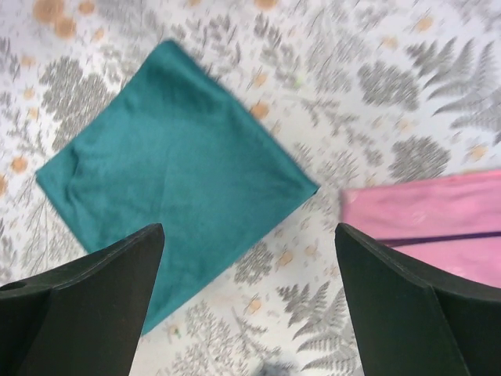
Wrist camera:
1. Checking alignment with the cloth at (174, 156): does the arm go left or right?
Left.
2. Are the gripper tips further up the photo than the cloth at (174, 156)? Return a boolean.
False.
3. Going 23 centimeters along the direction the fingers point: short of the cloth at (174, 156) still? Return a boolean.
False
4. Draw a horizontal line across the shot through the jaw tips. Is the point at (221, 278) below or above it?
Below.
